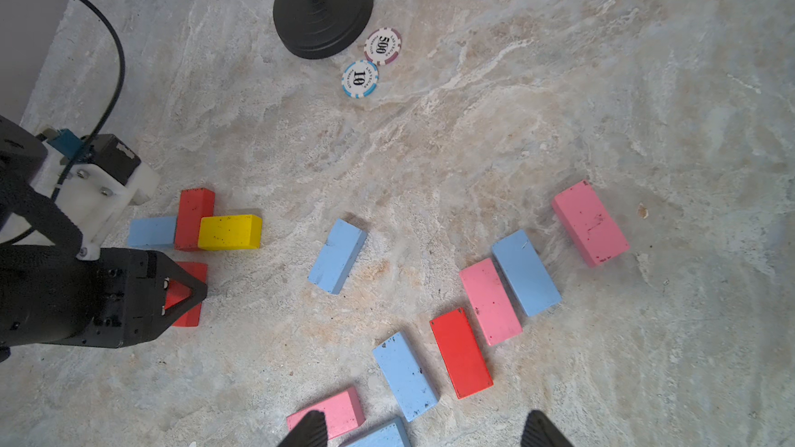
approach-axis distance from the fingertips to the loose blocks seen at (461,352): 12.0cm
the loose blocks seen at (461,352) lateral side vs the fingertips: right
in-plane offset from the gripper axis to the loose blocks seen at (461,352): 3.0cm right, 9.0cm down
